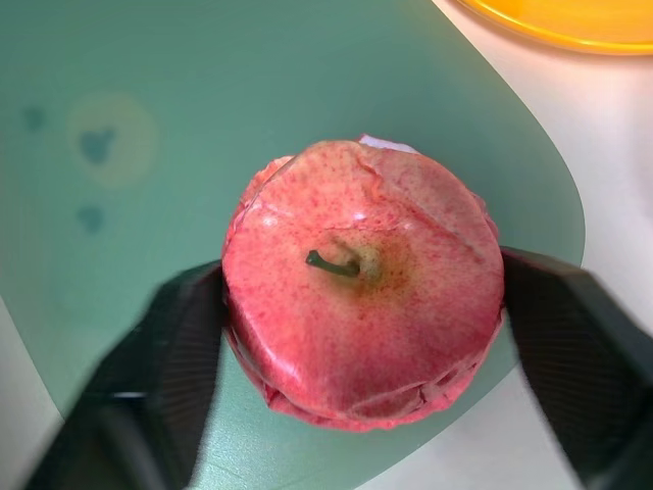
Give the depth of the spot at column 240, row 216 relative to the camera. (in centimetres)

9.0

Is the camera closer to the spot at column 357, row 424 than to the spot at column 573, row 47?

yes

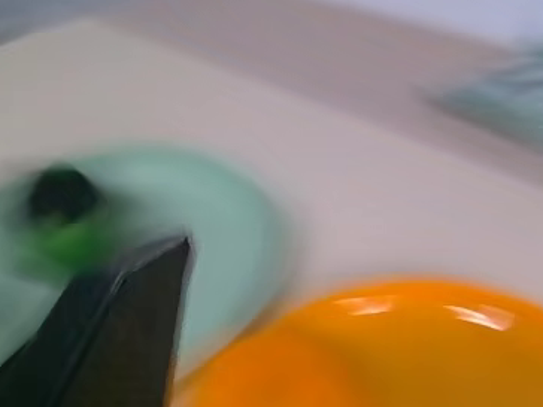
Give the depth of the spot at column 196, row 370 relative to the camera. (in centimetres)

26.2

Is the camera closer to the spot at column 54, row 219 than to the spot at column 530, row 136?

yes

